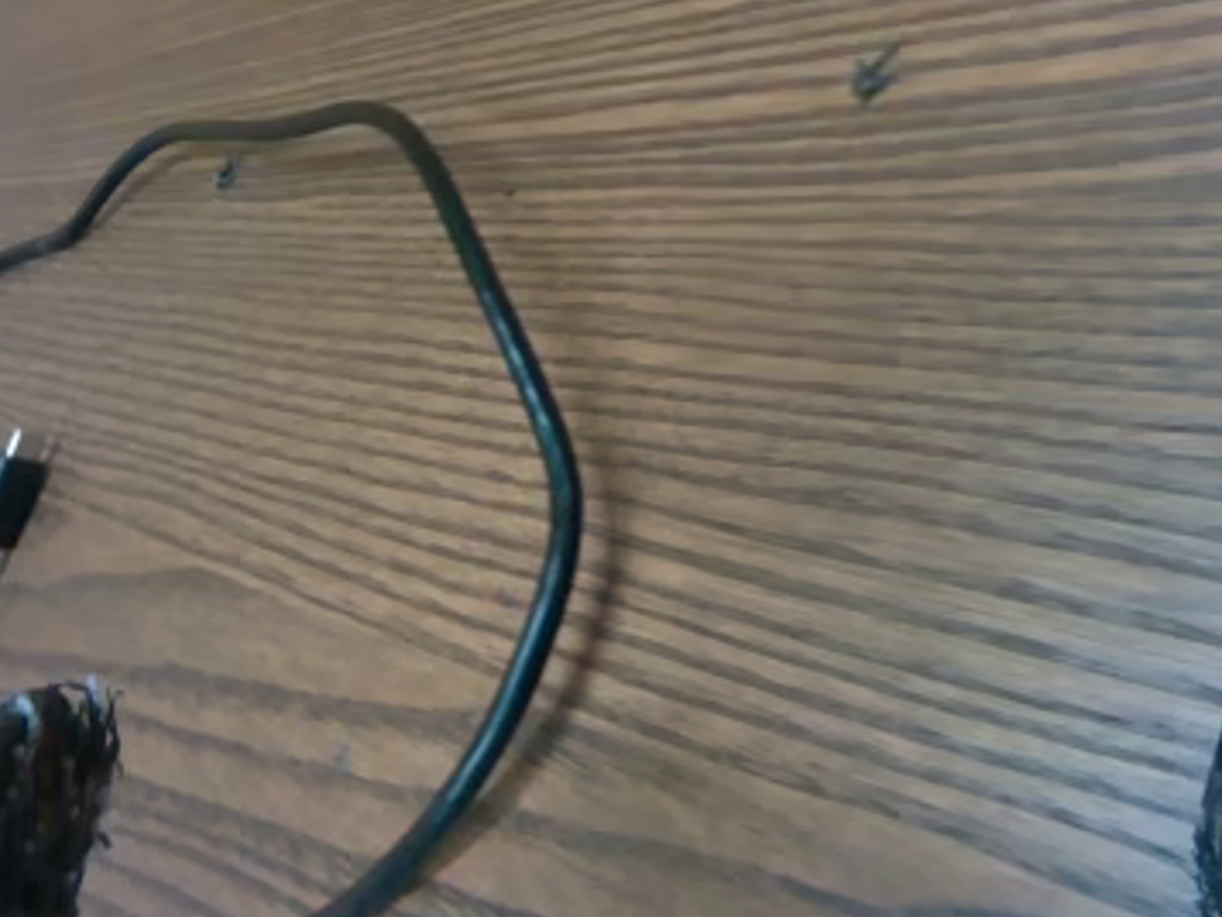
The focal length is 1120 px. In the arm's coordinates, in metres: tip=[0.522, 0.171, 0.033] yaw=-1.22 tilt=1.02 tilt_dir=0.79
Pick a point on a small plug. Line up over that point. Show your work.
Small plug: pixel (12, 485)
Spot straight below the gripper: (876, 788)
Gap right in the image ≈ -0.228 m
Gap up in the image ≈ 0.077 m
Image right, in the arm's axes = (cos(yaw), sin(yaw)) = (cos(-1.22), sin(-1.22)) = (0.344, -0.939)
Image up, in the arm's axes = (-sin(yaw), cos(yaw)) = (0.939, 0.344)
Move = gap right × image right + gap up × image up = -0.228 × (0.344, -0.939) + 0.077 × (0.939, 0.344) = (-0.006, 0.241) m
Goal = tip + move = (0.522, 0.171) + (-0.006, 0.241) = (0.516, 0.412) m
Length of the move = √((-0.006)² + 0.241²) = 0.241 m
Lined up before moving (within 0.02 m)? 0.241 ≥ 0.02, so no
